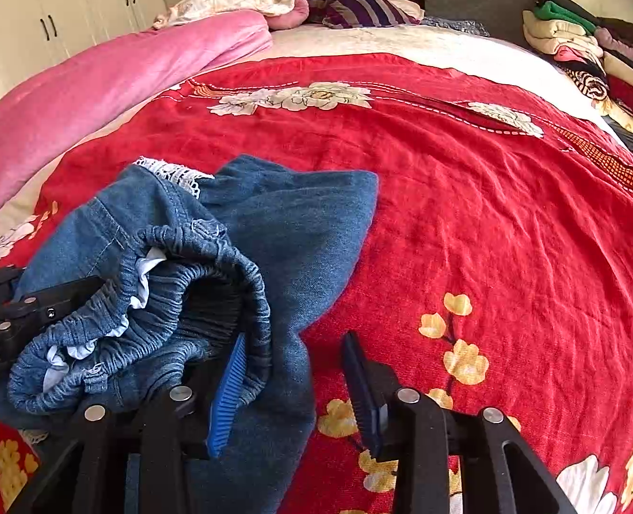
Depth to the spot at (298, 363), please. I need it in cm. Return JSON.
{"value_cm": 10.1}
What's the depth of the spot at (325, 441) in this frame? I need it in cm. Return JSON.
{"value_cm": 9.6}
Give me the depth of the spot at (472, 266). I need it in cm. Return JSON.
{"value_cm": 14.7}
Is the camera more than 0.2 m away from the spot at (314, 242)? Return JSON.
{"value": false}
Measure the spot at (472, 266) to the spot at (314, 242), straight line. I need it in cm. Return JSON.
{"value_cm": 9.1}
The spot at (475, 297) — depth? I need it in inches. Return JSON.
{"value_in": 5.3}
